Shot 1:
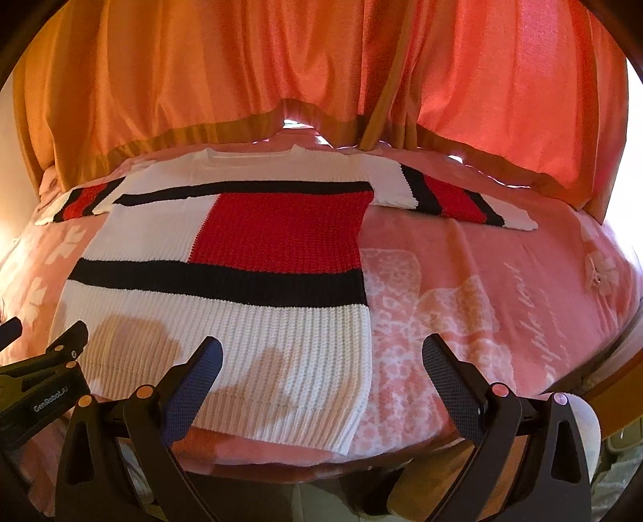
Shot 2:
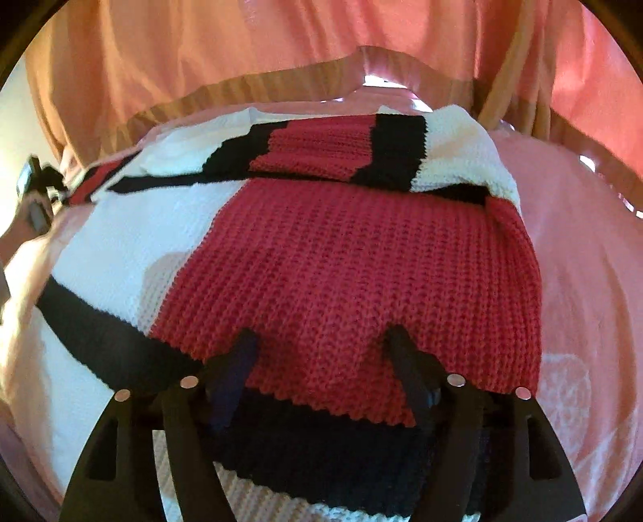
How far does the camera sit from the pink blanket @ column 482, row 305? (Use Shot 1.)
26.5 cm
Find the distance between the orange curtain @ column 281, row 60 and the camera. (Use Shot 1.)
42.6 cm
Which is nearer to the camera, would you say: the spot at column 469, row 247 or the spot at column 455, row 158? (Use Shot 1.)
the spot at column 469, row 247
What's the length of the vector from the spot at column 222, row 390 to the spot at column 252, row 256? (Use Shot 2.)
8.8 cm
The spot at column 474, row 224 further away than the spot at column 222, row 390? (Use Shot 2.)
yes
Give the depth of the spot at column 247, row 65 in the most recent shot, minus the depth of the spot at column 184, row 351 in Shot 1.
9.4 cm
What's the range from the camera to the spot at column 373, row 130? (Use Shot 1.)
53.4 cm
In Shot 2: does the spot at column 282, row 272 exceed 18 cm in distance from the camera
no
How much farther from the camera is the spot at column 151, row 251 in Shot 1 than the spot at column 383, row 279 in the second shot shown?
14.5 cm
